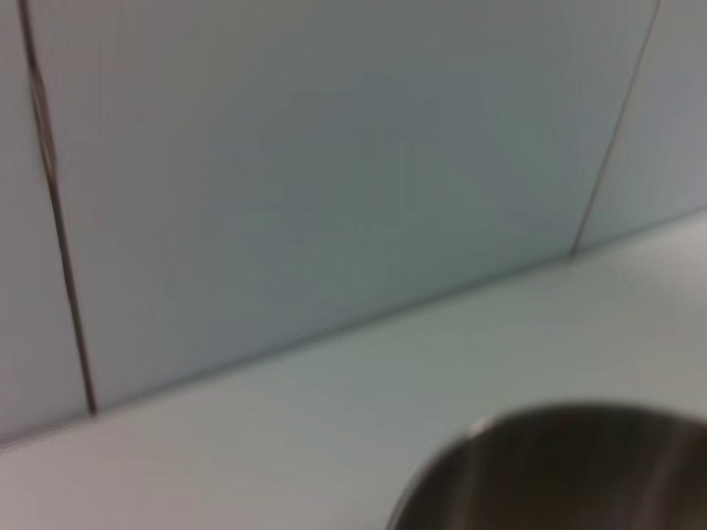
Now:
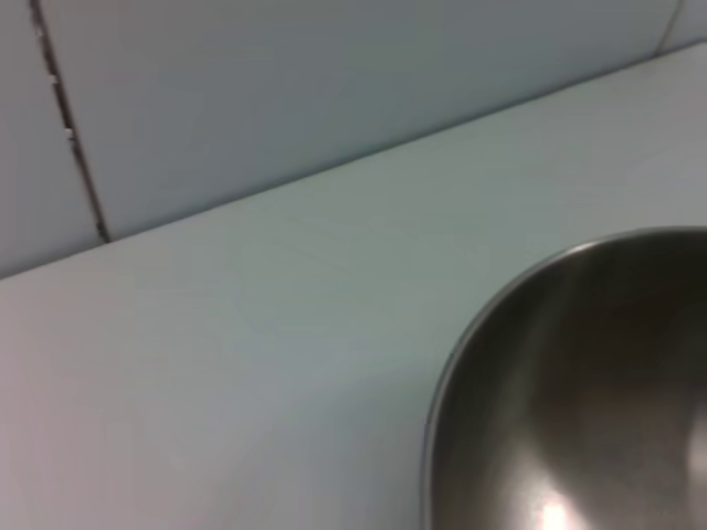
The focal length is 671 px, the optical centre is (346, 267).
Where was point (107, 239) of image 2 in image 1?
[94, 408]
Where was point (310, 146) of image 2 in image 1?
[282, 329]
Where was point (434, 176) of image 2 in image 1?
[390, 354]
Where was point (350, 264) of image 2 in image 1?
[316, 433]
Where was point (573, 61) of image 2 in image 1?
[504, 259]
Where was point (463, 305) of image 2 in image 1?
[417, 470]
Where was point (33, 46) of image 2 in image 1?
[61, 252]
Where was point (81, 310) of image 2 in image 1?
[71, 479]
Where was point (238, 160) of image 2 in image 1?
[219, 341]
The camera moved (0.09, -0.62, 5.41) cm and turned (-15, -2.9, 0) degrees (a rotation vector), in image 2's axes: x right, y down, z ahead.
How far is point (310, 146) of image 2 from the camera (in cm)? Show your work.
Same point in image 1: (282, 329)
Lens distortion: small
With the camera's turn undone = (282, 329) rotated by (15, 2.9, 0) degrees = (316, 152)
Parallax in x = 316 - 310 = 6 px, too small to triangulate
Depth ~ 36.6 cm
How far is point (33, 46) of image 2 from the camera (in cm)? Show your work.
Same point in image 1: (61, 252)
Lens distortion: small
With the camera's turn undone = (61, 252) rotated by (15, 2.9, 0) degrees = (90, 73)
Parallax in x = 90 - 33 = 57 px
Pixels from centre = 90 - 346 = -256 px
Depth = (focal length * move right - pixels from centre * move ahead) / parallax = (671 * 0.09 - (-256) * 5.41) / 57 = (60.39 - (-1384.96)) / 57 = 1445.35 / 57 = 25.4 cm
